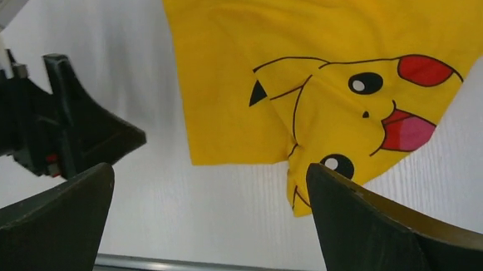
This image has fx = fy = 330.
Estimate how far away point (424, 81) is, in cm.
27.5
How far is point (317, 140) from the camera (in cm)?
30.6
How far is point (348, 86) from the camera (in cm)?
29.6
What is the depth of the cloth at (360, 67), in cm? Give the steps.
Physical span ≈ 26.3 cm
Edges: (178, 67), (470, 67)
Apparent span = 470 - 178 = 292 px
Distance = focal length * physical span / apparent span = 330 * 26.3 / 292 = 29.7 cm
